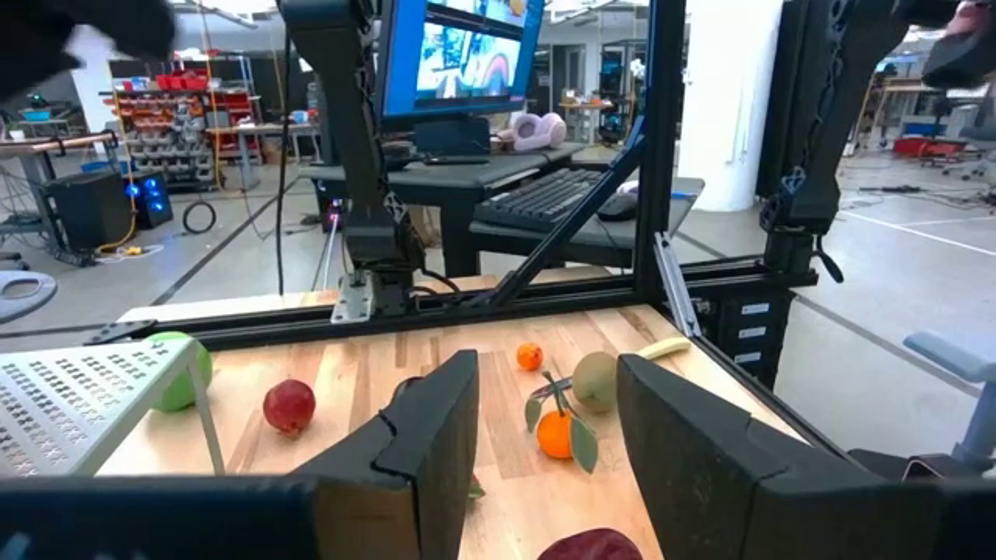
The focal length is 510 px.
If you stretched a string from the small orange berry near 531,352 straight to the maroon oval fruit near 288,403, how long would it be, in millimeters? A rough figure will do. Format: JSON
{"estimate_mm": 256}
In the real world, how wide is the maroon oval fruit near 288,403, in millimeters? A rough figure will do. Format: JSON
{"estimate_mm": 48}
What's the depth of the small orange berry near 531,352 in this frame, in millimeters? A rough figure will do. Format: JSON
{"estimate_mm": 571}
